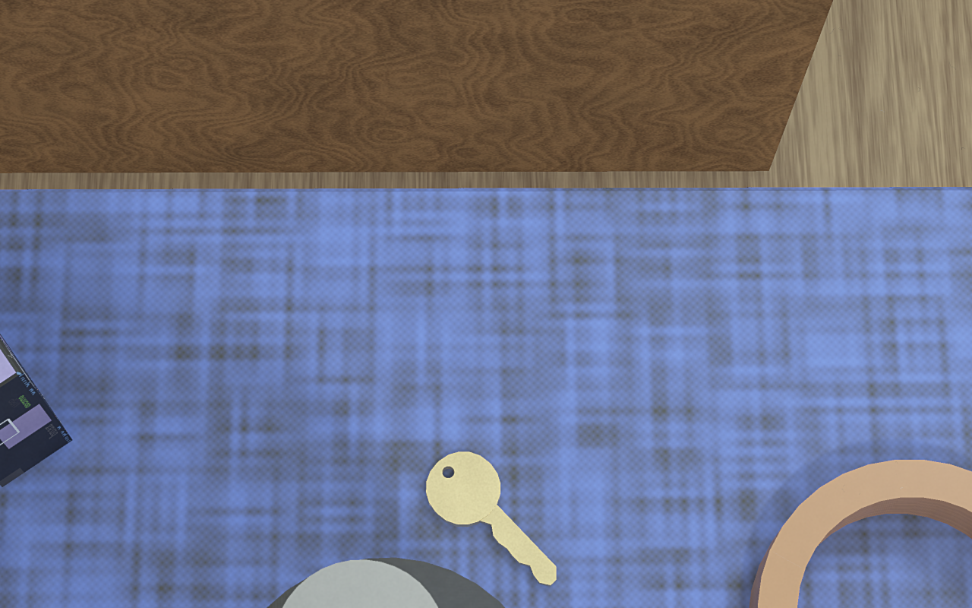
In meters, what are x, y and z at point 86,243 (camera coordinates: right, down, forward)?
(-0.135, -0.020, 0.695)

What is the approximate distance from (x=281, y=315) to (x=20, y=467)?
0.098 metres

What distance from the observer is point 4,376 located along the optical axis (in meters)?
0.596

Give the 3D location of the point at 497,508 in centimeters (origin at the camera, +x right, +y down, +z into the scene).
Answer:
(0.4, 6.6, 66.4)

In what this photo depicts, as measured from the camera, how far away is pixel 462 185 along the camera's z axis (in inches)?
64.56

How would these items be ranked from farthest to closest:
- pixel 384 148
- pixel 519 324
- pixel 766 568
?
pixel 384 148, pixel 519 324, pixel 766 568

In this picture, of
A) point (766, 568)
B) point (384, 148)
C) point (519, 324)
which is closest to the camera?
point (766, 568)

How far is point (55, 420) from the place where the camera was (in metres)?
0.647

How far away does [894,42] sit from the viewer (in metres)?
1.683

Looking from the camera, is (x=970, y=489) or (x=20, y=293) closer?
(x=970, y=489)

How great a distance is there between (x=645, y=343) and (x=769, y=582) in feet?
0.310

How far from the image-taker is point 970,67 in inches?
65.99

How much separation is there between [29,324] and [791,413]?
25.5 cm

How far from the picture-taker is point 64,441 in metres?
0.669

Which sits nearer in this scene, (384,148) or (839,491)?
(839,491)

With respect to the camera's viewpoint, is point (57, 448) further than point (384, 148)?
No

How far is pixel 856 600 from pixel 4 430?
0.273 meters

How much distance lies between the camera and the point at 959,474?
2.125ft

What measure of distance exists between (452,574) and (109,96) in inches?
42.68

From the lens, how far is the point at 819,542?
0.641 m

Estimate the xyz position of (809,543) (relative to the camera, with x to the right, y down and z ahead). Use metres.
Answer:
(0.101, 0.075, 0.640)

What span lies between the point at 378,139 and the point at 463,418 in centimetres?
92.0

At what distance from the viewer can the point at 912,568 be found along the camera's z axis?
0.663 metres
